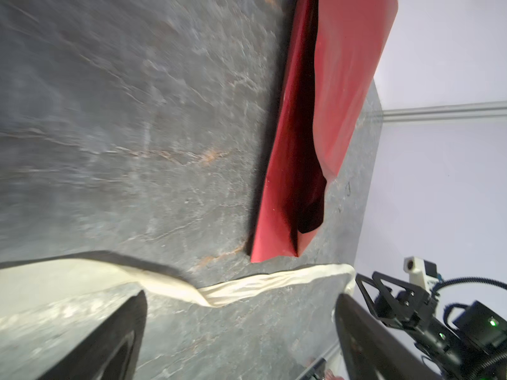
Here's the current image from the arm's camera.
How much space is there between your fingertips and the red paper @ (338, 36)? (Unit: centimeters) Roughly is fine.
Close to 29 centimeters.
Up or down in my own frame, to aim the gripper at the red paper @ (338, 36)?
It's up.
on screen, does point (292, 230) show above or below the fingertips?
In the picture, point (292, 230) is above the fingertips.
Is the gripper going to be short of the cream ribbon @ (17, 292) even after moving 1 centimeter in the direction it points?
yep
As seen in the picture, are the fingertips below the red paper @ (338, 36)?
Yep.
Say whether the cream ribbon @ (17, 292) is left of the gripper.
yep
